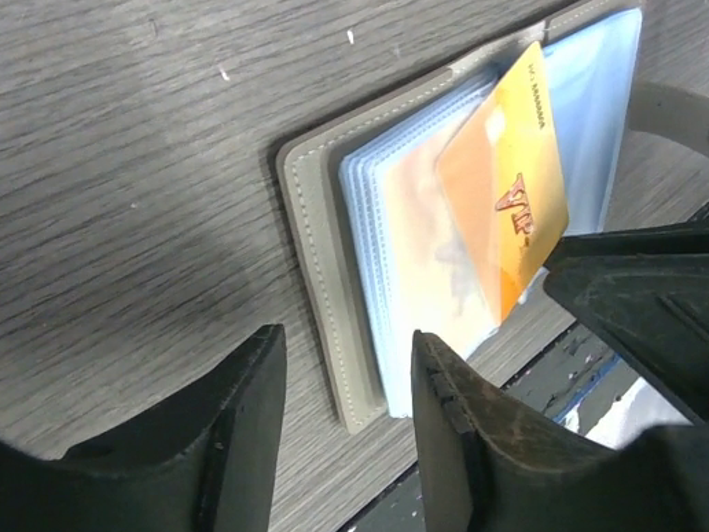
> Between the point at (595,524) and the point at (682,245), what's closest to the camera? Return JSON.
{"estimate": "point at (595,524)"}
> At what distance from the camera does the point at (166,68) appear in inches? Return JSON.
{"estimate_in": 5}
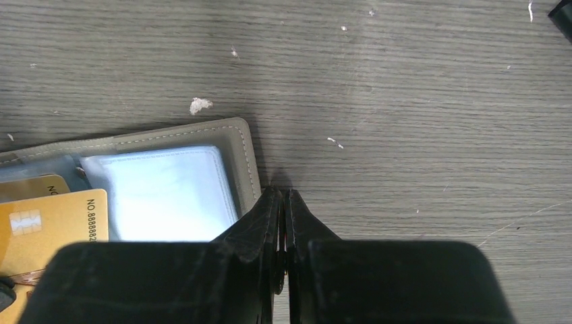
> At what distance from the camera does the point at (56,181) appear in inches? Return JSON.
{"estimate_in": 5}
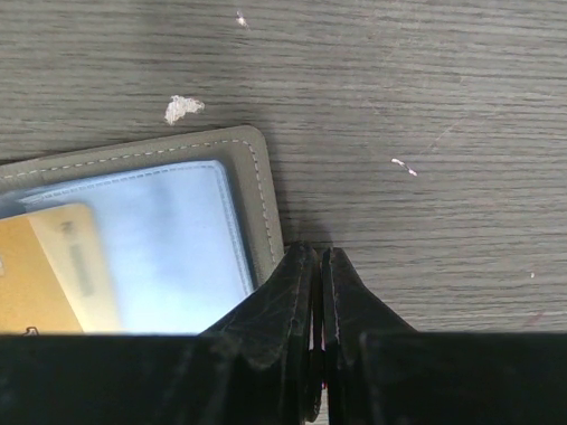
> At what distance from the camera does the point at (504,313) appear in inches? Return JSON.
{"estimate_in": 7}
